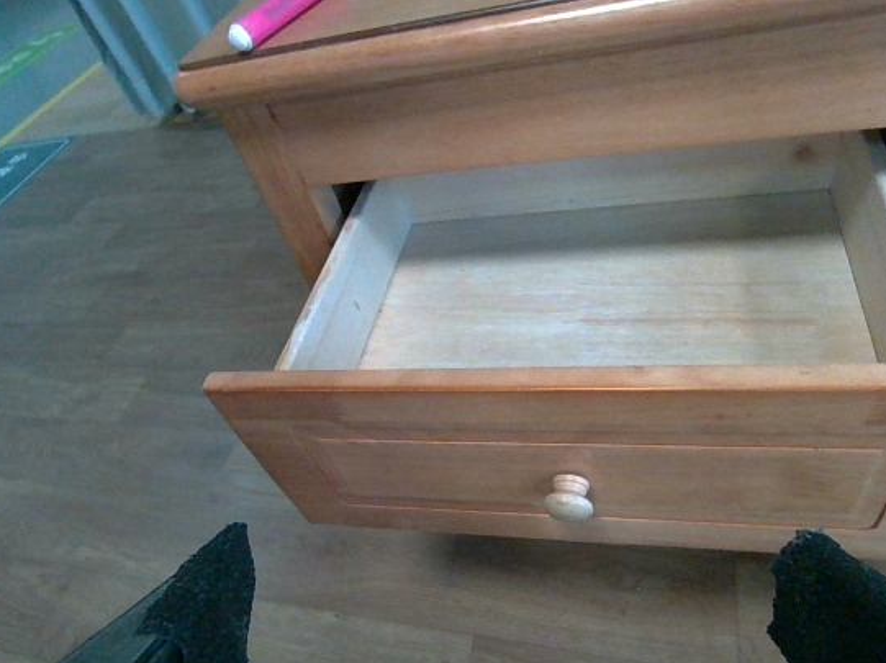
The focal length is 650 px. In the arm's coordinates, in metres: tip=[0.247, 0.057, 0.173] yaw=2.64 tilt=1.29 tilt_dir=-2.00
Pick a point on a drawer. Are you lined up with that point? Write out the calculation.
Drawer: at (583, 380)
Going straight down, the gripper lands: below the picture
Gap right in the picture ≈ 0.018 m
Gap up in the picture ≈ 0.139 m
Picture right, in the arm's axes = (cos(yaw), sin(yaw)) = (cos(2.64), sin(2.64)) = (-0.877, 0.481)
Picture up, in the arm's axes = (-sin(yaw), cos(yaw)) = (-0.481, -0.877)
Move = gap right × picture right + gap up × picture up = 0.018 × (-0.877, 0.481) + 0.139 × (-0.481, -0.877) = (-0.083, -0.113) m
Target = tip + move = (0.247, 0.057) + (-0.083, -0.113) = (0.164, -0.056) m
Distance to move = √((-0.083)² + (-0.113)²) = 0.140 m
Lined up (within 0.02 m)? 0.140 ≥ 0.02, so no
